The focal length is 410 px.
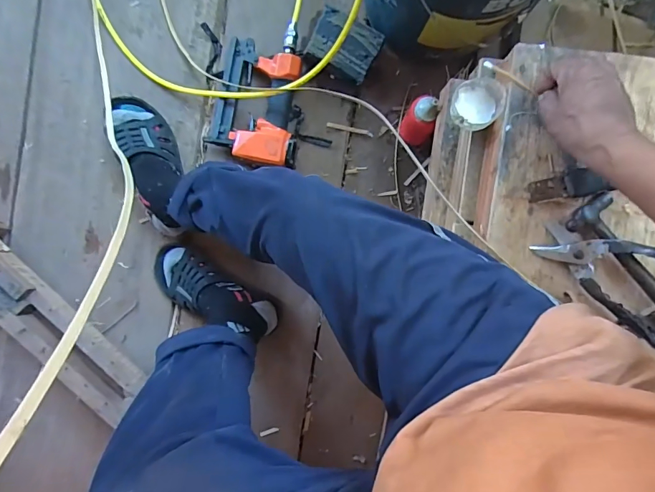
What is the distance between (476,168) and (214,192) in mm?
337

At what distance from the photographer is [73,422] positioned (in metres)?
0.774

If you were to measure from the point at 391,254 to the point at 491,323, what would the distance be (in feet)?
0.331

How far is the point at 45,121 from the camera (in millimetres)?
757

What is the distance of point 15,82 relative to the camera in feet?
2.437

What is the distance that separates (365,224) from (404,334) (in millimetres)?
105

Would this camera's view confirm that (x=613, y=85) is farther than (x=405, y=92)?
No

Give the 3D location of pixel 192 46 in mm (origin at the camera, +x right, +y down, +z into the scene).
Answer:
(-248, -367, 758)

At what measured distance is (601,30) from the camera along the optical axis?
0.752m

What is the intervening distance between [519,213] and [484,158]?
0.308 ft

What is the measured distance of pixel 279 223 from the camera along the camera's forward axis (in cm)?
41.6

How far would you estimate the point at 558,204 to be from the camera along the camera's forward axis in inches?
17.83

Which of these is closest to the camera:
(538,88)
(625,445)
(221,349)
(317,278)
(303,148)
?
(625,445)

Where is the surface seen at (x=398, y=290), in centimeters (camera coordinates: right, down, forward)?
(6.4, 4.0, 37.0)

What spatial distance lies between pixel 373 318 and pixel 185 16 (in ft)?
2.247

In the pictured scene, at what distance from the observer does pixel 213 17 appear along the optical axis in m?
0.757

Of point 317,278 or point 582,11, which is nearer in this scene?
point 317,278

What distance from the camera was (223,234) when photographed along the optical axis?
1.750 feet

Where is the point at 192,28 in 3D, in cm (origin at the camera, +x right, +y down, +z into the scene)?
(-24.8, -40.0, 75.8)

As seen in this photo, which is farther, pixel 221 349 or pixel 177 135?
pixel 177 135

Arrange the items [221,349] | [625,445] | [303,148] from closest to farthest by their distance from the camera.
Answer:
[625,445]
[221,349]
[303,148]

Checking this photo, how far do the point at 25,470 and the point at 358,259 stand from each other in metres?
0.826

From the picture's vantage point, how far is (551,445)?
0.262 metres
